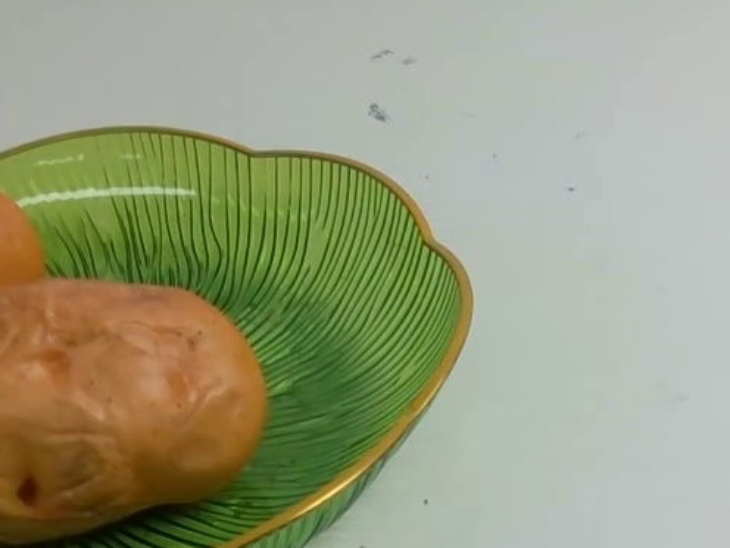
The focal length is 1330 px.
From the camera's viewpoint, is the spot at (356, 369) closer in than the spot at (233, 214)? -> yes
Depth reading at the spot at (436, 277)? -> 40.9 centimetres
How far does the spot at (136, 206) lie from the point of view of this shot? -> 48.5 centimetres
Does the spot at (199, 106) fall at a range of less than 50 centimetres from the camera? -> no
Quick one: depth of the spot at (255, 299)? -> 45.7 centimetres
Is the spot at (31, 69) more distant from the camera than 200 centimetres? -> no
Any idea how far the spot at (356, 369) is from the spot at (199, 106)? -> 25.6 centimetres
